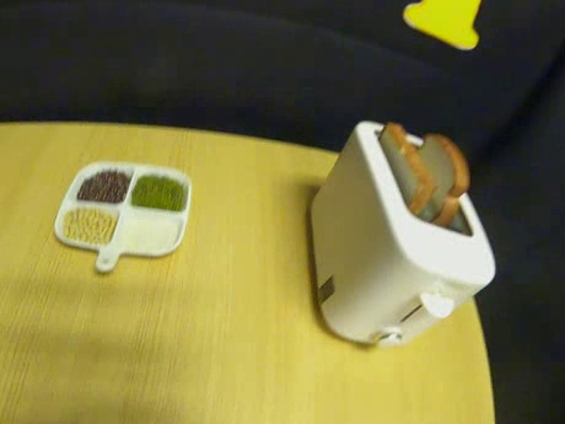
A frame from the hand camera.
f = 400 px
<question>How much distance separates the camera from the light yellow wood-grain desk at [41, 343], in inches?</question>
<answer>It's about 12.5 inches away.</answer>
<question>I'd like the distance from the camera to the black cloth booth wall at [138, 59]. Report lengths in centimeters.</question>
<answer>That's 59.5 centimeters.</answer>
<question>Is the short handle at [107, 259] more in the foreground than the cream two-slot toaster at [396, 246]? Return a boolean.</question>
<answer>False</answer>
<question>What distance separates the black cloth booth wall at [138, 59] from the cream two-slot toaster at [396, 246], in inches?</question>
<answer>~20.7 inches</answer>
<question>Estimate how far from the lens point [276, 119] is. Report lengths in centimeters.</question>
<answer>I'd say 73.1 centimeters.</answer>
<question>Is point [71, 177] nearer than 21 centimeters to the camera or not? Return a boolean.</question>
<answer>False</answer>
